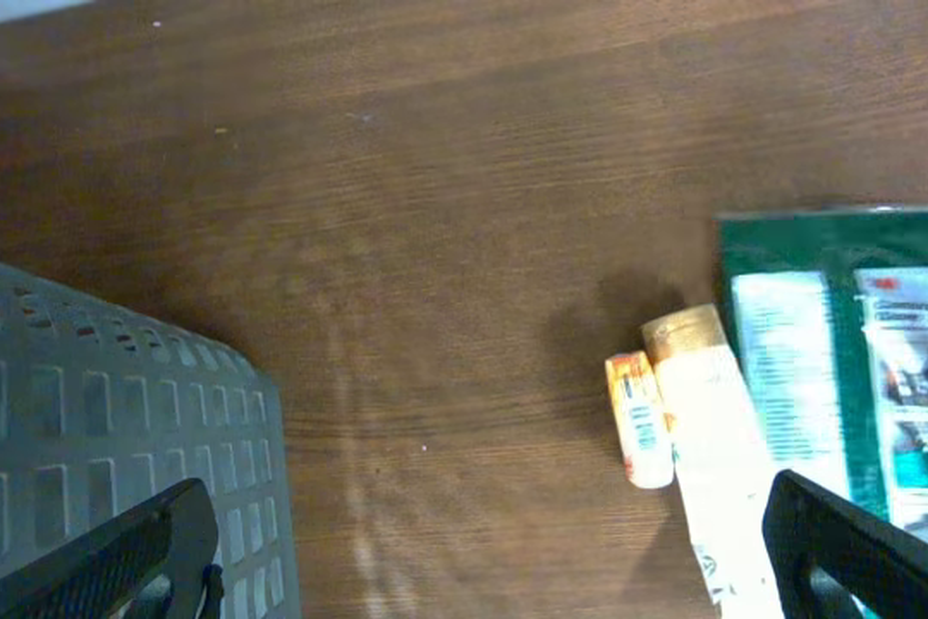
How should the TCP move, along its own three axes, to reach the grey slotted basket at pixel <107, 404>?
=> left by 0.157 m, down by 0.062 m, forward by 0.115 m
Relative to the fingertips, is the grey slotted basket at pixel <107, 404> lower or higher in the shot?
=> higher
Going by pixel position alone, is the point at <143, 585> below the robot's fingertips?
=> yep
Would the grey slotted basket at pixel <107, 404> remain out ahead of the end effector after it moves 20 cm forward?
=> nope
